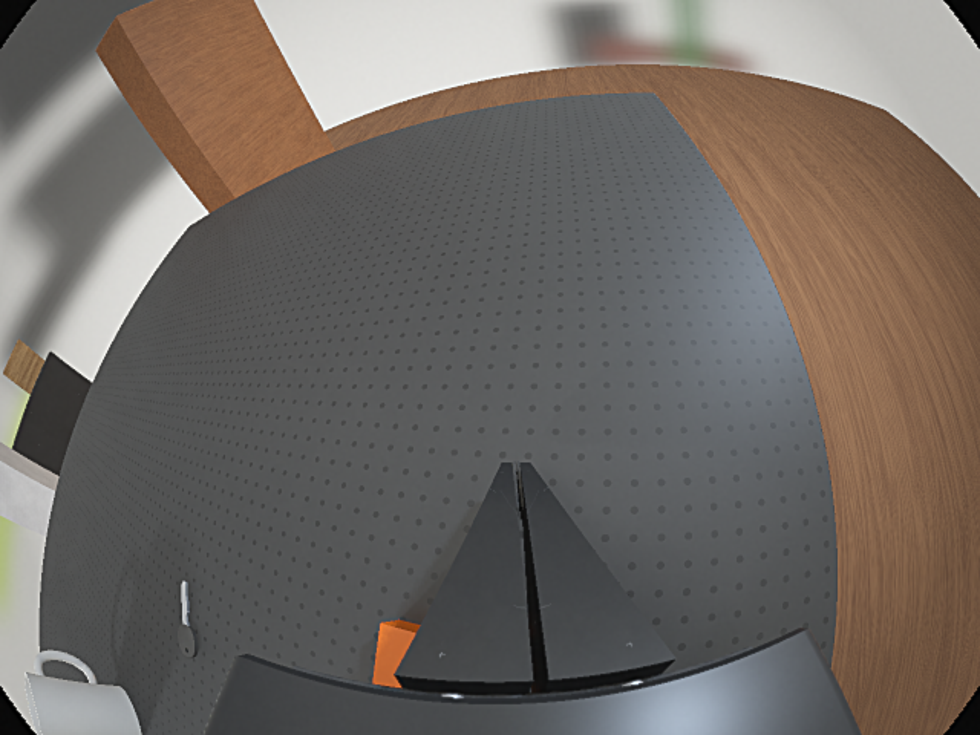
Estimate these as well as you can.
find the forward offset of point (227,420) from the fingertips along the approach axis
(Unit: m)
0.072 m
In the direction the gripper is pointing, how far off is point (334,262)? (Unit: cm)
18.1 cm
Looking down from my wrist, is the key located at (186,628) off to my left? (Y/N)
Y
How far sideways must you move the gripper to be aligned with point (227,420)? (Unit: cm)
Left by 21.3 cm
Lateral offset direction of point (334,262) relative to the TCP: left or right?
Left
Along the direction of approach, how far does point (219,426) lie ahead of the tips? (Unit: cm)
6.9 cm
